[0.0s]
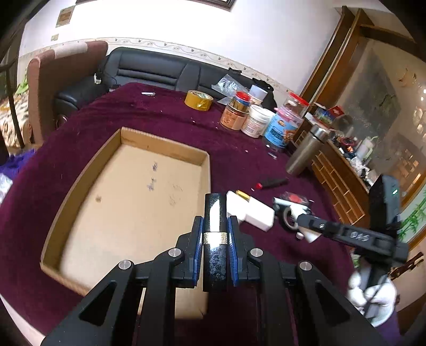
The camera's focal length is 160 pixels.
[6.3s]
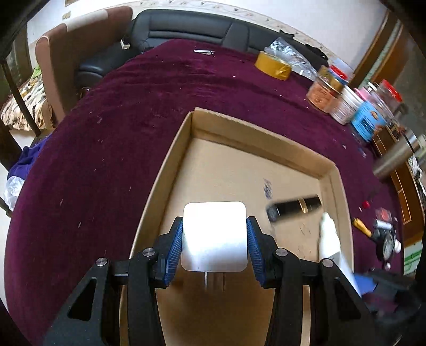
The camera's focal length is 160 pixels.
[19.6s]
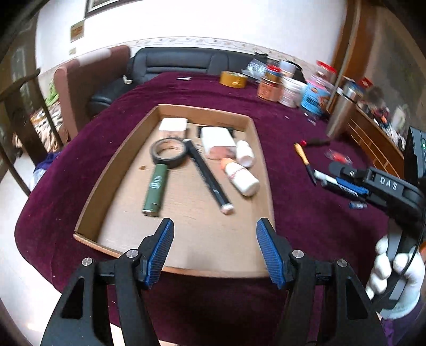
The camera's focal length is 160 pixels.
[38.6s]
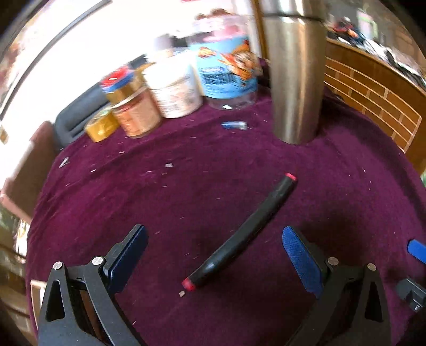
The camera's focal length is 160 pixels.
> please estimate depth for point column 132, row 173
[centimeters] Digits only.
22.9
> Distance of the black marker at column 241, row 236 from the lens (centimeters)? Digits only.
13.2
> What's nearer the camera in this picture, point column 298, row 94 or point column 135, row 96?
point column 298, row 94
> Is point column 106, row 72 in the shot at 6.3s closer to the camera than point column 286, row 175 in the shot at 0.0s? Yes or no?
No
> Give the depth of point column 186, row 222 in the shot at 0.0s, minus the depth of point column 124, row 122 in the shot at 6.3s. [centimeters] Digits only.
8.0
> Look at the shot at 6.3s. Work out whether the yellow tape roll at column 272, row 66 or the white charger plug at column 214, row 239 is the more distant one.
yellow tape roll
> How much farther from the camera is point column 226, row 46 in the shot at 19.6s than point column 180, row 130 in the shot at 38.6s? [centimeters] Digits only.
100.3
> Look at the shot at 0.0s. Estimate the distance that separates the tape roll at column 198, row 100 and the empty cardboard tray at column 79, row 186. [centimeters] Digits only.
51.1
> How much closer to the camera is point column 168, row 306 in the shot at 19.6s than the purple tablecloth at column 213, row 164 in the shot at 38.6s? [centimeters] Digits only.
8.1
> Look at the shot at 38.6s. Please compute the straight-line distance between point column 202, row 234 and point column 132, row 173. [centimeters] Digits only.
15.1
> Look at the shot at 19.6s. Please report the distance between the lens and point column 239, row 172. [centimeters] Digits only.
21.8
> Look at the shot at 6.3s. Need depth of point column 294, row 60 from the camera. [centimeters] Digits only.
85.7
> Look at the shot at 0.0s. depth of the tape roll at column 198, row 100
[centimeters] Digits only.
56.5
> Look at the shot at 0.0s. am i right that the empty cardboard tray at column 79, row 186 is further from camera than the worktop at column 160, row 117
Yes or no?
No
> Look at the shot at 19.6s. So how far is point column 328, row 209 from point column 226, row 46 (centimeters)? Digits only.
176.1
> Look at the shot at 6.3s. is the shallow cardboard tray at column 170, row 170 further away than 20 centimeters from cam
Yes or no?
No
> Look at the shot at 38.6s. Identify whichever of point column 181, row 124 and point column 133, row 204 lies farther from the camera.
point column 181, row 124
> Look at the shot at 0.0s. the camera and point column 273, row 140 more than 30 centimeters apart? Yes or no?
Yes
